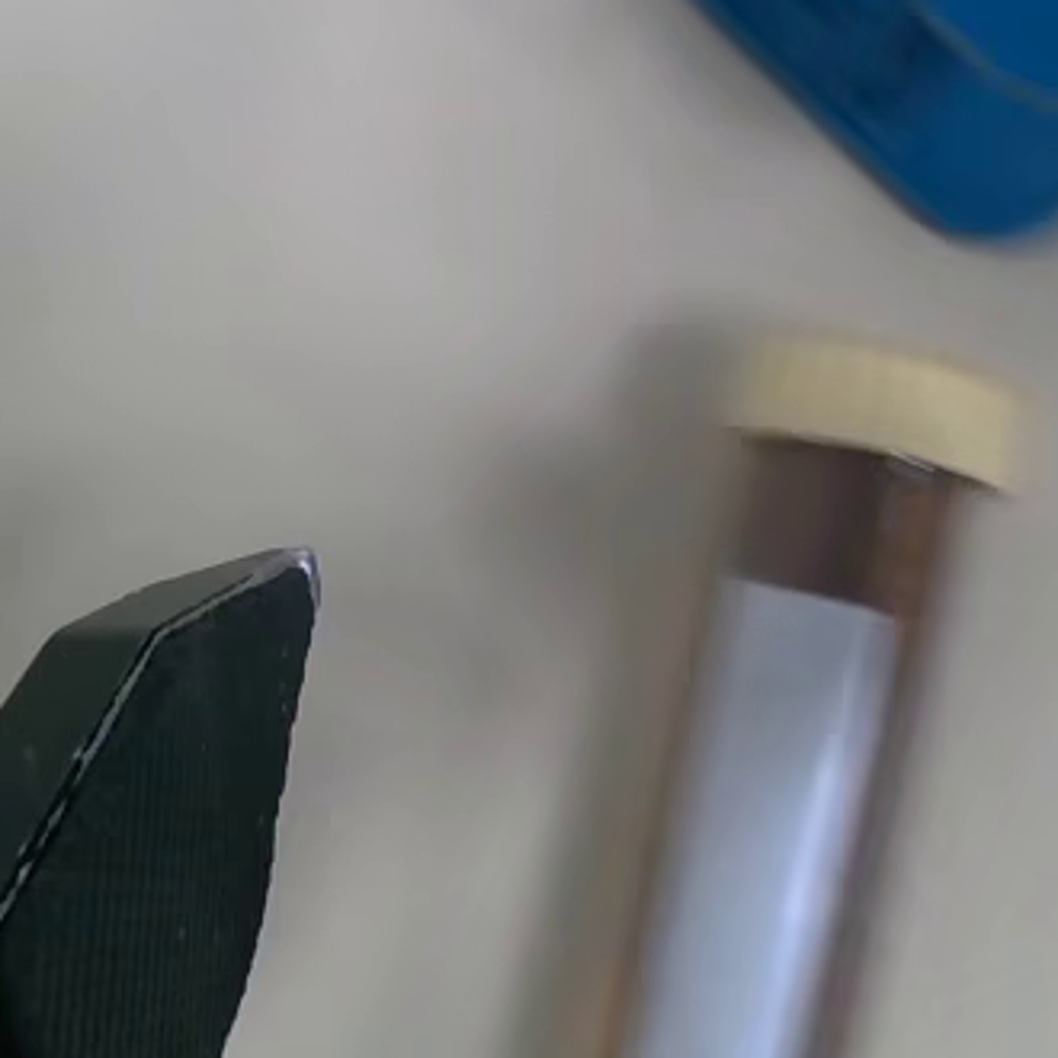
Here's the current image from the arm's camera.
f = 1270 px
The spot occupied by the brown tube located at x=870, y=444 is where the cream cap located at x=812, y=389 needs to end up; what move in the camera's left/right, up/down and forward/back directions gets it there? right 0.6 centimeters, down 0.6 centimeters, back 0.4 centimeters
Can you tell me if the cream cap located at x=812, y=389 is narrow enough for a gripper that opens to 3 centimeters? yep
